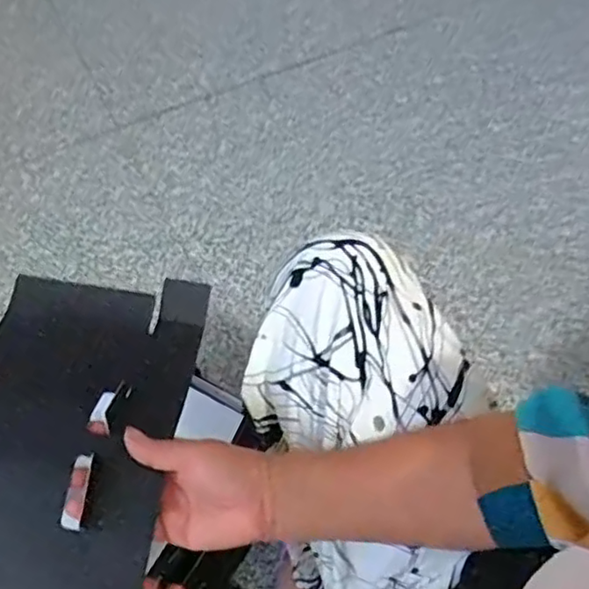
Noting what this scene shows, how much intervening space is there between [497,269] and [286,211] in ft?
1.06

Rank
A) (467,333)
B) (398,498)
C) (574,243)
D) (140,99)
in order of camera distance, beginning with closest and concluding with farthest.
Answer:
(398,498), (467,333), (574,243), (140,99)

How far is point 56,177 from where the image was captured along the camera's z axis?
1034 millimetres

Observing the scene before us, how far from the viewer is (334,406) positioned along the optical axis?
455 millimetres

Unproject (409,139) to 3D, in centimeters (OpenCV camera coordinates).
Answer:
(18.7, -25.3, 113.1)

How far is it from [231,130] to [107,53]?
0.979ft

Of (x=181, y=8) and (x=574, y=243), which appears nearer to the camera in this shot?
(x=574, y=243)

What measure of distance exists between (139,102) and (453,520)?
3.189 ft

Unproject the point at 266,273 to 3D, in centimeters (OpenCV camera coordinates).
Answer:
(-4.3, -2.9, 94.8)

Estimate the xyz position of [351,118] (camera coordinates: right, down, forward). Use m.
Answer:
(0.093, -0.294, 1.154)

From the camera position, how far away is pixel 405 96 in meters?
1.18

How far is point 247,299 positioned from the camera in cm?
92.2

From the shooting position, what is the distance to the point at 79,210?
100.3cm

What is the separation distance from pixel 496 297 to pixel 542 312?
0.06m

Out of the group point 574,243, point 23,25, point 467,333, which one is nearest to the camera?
point 467,333

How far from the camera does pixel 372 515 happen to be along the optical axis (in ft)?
1.28

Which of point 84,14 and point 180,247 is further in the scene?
point 84,14

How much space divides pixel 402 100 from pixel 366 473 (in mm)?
905

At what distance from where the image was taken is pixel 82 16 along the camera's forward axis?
1.28 m

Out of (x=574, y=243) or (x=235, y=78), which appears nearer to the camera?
(x=574, y=243)

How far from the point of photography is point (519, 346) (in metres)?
0.90

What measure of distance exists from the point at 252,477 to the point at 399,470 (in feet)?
0.31

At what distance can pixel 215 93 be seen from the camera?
1.17 metres
